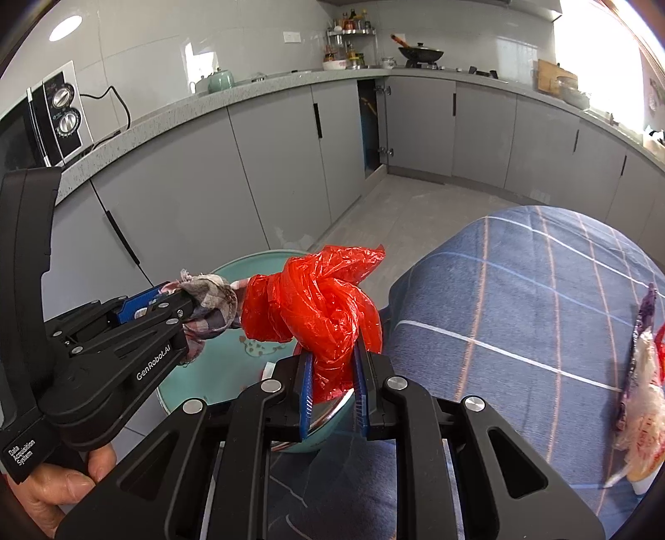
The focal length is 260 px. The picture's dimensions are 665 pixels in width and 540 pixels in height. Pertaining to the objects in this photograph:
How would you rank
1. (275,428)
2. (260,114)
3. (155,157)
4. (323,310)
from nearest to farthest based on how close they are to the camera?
(275,428) < (323,310) < (155,157) < (260,114)

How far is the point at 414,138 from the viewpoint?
4.718 feet

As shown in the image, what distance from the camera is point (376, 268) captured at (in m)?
1.082

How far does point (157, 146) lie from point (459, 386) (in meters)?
0.642

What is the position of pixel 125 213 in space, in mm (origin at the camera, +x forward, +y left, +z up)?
(408, 433, 127)

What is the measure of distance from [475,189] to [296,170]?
1258 mm

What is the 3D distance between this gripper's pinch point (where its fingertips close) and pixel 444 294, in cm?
11.9

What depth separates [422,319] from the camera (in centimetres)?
18.7

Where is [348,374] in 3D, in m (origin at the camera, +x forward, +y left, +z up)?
(0.105, -0.008, -0.044)

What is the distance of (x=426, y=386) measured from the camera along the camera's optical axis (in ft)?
0.478

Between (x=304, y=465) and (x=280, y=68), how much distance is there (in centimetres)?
180.8

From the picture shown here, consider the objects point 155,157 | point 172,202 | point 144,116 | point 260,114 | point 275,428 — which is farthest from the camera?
point 144,116

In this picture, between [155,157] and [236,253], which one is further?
[236,253]

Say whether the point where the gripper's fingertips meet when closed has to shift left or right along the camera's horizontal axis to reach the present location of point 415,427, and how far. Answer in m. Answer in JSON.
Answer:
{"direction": "right", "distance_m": 0.021}

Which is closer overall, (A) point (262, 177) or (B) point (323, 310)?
(B) point (323, 310)

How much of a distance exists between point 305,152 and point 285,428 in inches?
37.47

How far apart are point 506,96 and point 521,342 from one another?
1551 millimetres

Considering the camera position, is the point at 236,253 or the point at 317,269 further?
the point at 236,253

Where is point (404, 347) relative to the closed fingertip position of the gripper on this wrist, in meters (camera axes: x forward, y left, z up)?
(0.044, -0.053, -0.017)

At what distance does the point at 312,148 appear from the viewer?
35.50 inches

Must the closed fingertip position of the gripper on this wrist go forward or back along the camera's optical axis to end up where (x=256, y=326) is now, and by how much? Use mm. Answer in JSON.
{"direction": "forward", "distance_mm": 22}

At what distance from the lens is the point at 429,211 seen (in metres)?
1.355

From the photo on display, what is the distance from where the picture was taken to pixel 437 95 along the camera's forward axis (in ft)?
3.784

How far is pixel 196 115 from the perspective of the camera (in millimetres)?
451

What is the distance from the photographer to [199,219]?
0.595 metres

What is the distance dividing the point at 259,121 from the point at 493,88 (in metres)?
1.309

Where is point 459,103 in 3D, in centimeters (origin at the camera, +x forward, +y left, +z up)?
(111.9, -76.7, 99.3)
